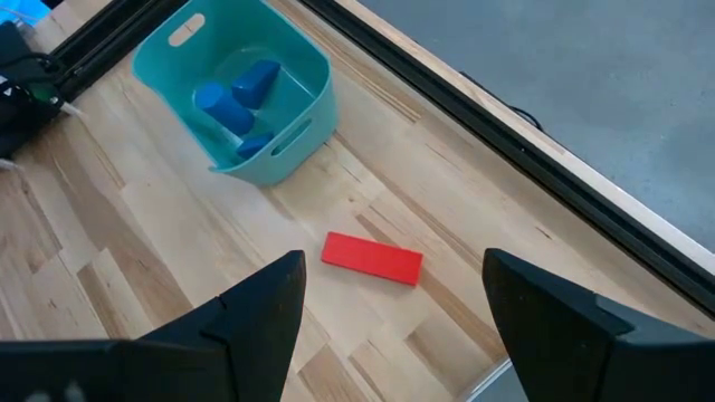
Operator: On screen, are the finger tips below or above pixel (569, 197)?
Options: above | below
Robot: below
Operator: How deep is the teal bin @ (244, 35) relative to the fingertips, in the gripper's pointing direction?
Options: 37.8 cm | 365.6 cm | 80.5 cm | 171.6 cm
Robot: 37.8 cm
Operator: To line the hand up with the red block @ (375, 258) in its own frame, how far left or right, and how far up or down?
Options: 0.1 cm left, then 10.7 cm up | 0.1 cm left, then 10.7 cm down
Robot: 0.1 cm left, then 10.7 cm down
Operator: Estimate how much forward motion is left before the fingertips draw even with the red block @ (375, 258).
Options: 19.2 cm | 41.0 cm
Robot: 19.2 cm
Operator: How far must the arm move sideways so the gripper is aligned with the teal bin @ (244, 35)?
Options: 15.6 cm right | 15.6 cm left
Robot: 15.6 cm left
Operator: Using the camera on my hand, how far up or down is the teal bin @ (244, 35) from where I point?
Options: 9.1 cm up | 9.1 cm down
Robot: 9.1 cm up
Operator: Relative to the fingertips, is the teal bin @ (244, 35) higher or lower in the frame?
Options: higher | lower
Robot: higher
